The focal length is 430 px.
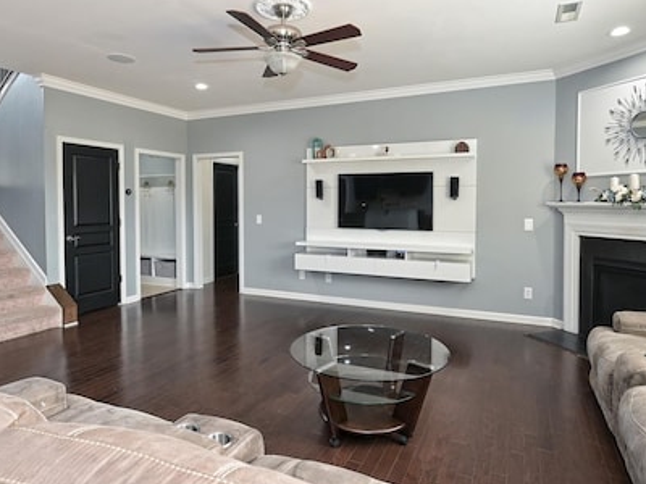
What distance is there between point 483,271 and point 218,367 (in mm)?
3051

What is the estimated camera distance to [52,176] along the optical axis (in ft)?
16.0

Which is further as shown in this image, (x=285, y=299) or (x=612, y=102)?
(x=285, y=299)

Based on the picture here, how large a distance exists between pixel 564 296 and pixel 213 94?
15.2ft

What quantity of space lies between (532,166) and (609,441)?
2902mm

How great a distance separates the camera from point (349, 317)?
17.1ft

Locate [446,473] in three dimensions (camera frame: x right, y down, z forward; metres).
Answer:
(0.63, 1.17, 2.30)

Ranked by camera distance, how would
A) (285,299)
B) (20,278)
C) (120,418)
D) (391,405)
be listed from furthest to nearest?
(285,299), (20,278), (391,405), (120,418)

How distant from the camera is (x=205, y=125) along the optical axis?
6.44 m

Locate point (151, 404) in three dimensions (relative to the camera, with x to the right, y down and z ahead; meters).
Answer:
(-1.17, 1.09, 3.07)

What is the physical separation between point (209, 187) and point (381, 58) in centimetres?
396

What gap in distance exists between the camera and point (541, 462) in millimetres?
2379

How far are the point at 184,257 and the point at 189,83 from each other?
2865 mm

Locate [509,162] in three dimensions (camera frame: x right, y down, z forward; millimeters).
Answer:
(2060, -893, 4712)

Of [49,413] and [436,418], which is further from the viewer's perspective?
[436,418]

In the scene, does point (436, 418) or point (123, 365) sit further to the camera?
point (123, 365)

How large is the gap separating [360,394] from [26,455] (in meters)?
2.11

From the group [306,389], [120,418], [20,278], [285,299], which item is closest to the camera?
[120,418]

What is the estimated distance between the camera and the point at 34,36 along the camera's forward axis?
3.52 m

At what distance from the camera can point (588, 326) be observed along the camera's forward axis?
4217 millimetres

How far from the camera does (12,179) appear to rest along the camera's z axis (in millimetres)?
5113

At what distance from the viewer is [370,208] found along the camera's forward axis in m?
5.42

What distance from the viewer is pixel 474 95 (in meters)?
4.80
